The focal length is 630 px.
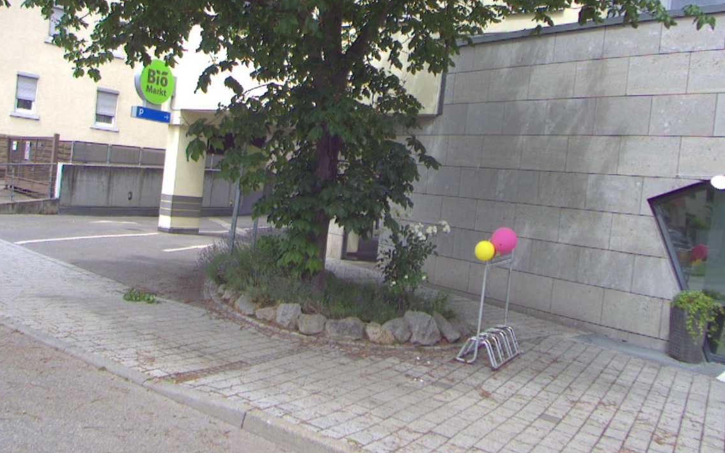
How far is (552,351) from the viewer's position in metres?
7.72

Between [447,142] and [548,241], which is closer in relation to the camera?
[548,241]

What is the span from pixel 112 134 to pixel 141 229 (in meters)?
13.4

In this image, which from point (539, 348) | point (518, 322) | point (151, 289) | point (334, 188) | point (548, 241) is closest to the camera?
point (334, 188)

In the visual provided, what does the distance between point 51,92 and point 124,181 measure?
32.3 feet

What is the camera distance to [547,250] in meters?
9.67

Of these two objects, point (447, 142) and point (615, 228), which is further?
point (447, 142)

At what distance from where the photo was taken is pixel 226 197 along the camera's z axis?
2461 cm

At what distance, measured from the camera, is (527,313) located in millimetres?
9859

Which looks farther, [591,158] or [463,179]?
[463,179]

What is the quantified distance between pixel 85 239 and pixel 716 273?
33.7 ft

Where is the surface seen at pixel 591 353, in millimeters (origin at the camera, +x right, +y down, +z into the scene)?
(2675, 1435, 7828)

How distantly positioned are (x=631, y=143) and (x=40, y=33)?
77.0 feet

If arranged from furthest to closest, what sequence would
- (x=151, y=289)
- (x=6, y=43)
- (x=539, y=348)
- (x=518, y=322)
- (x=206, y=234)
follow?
(x=6, y=43)
(x=206, y=234)
(x=518, y=322)
(x=151, y=289)
(x=539, y=348)

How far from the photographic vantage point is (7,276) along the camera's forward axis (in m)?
7.84

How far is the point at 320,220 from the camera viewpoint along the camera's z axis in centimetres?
764

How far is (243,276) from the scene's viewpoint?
754 centimetres

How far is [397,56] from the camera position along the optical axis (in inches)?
246

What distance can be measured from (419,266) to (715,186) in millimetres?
3876

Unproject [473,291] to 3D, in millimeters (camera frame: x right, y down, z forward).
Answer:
(1789, 1018, 10604)

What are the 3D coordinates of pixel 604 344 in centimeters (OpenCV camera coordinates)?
(307, 145, 849)

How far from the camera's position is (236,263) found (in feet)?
27.1

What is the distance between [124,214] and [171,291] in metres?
10.6
